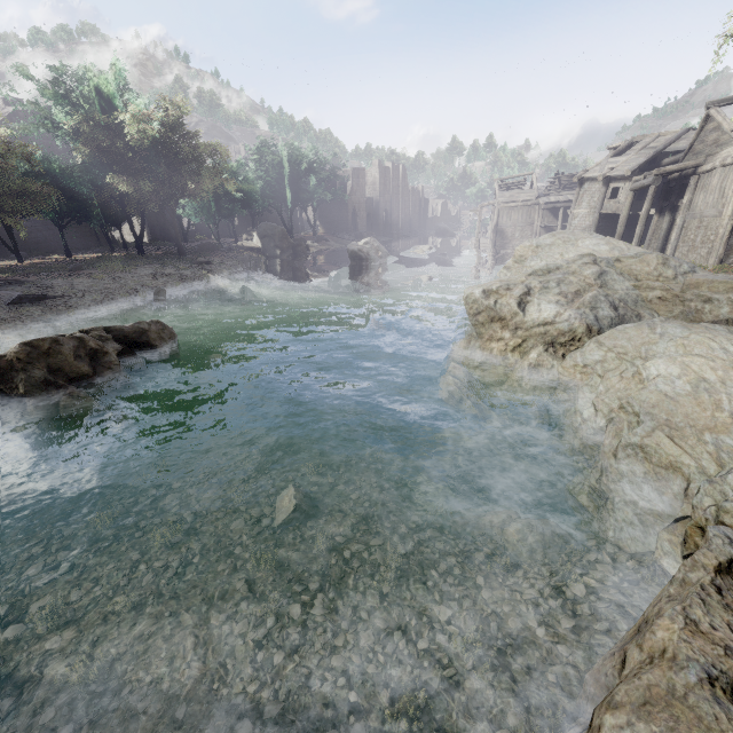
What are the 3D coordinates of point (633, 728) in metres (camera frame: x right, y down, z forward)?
(1.93, 2.61, 2.64)

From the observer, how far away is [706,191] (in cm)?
2027

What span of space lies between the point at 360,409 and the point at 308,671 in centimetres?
701

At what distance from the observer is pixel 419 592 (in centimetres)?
510

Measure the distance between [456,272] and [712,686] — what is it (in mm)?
36742

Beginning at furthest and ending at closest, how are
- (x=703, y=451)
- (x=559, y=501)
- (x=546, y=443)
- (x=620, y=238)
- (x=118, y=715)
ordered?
(x=620, y=238), (x=546, y=443), (x=559, y=501), (x=703, y=451), (x=118, y=715)

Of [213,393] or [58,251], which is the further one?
[58,251]

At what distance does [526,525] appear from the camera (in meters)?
6.05

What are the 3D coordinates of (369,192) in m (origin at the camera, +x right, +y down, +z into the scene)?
(0.53, -32.25, 68.12)

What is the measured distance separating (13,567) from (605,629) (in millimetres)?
8602

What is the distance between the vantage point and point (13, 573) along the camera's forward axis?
5750 millimetres

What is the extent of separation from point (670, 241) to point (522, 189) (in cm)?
3495

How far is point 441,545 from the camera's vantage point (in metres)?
5.99

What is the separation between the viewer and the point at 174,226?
29812mm

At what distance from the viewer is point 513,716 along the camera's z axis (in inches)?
146

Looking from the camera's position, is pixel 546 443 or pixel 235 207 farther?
pixel 235 207

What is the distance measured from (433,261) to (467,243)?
3003cm

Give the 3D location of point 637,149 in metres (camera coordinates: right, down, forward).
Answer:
(22.76, -18.24, 30.80)

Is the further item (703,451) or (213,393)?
(213,393)

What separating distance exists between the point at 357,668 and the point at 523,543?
10.4 ft

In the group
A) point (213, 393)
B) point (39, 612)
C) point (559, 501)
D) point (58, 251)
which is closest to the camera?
point (39, 612)

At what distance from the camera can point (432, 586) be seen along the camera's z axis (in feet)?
17.0

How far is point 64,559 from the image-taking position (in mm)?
5836
